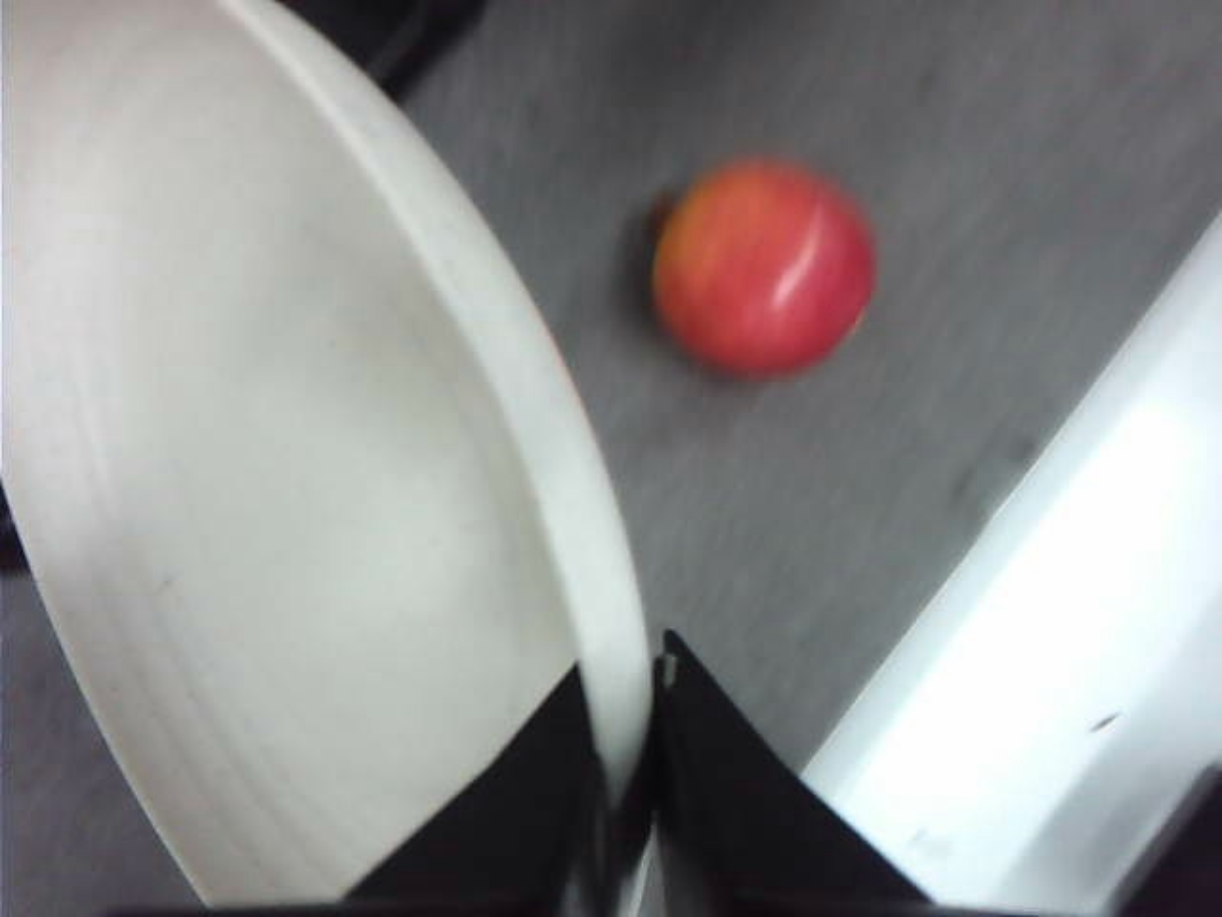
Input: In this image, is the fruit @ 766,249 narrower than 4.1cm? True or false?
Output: False
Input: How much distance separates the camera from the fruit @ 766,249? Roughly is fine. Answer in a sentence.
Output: The z-distance from the camera to the fruit @ 766,249 is 30cm.
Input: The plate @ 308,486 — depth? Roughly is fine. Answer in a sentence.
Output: The plate @ 308,486 sits 16cm from the camera.
